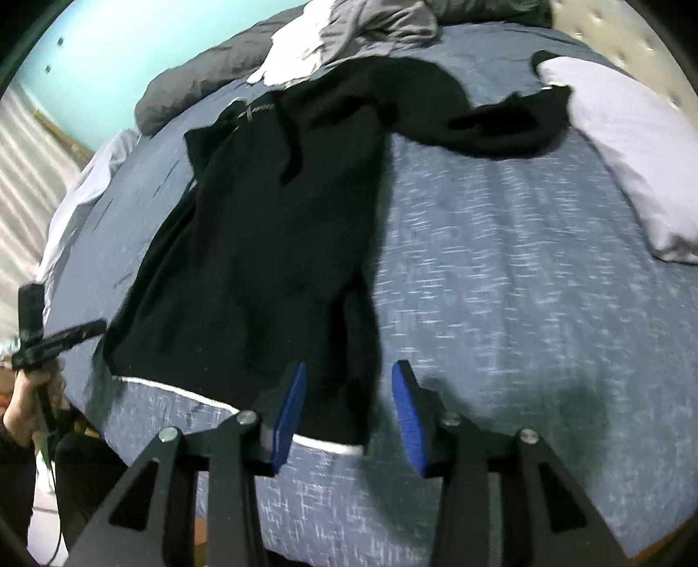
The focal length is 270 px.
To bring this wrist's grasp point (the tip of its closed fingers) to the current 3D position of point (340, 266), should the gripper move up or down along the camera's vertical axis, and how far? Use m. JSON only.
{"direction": "up", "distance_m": 0.062}

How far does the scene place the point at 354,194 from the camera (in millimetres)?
220

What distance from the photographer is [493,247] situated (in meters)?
0.169

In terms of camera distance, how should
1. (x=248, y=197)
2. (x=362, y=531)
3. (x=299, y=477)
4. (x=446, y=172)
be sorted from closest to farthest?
(x=362, y=531)
(x=299, y=477)
(x=446, y=172)
(x=248, y=197)

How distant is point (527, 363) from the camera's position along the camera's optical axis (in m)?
0.129

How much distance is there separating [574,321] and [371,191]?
0.624 ft

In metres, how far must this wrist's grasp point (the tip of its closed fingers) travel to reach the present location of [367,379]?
0.034

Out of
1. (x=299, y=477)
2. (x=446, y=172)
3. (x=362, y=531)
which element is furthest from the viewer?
(x=446, y=172)

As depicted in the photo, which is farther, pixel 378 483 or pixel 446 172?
pixel 446 172

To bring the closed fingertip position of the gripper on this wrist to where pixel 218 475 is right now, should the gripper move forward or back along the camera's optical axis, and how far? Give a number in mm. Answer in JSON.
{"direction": "back", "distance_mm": 77}

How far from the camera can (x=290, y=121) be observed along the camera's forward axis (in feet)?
0.965

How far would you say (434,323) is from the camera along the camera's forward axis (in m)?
0.163

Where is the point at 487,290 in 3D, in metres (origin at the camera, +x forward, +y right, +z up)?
(0.158, 0.090, 0.006)

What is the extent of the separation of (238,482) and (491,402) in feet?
0.436

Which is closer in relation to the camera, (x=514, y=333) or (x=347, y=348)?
(x=514, y=333)

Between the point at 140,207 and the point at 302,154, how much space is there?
0.488m

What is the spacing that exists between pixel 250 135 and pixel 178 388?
1.007 ft

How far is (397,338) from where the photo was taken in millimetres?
167

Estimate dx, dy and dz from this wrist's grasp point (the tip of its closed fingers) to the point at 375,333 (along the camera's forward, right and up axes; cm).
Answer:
(4.5, 1.7, 1.5)

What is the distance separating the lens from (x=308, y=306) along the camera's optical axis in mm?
193

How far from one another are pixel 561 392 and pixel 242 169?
37.0 centimetres

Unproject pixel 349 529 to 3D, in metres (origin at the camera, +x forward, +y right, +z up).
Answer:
(0.120, 0.001, -0.139)

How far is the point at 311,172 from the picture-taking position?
0.249 meters

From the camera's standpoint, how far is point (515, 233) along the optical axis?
166mm

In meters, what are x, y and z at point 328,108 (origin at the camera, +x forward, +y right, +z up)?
(0.274, -0.025, 0.240)

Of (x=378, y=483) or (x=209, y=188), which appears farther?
(x=209, y=188)

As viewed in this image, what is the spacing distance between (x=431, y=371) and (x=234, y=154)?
1.073ft
